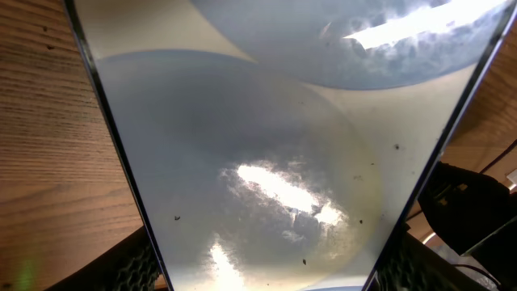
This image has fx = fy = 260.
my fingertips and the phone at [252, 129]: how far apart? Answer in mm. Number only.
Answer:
53
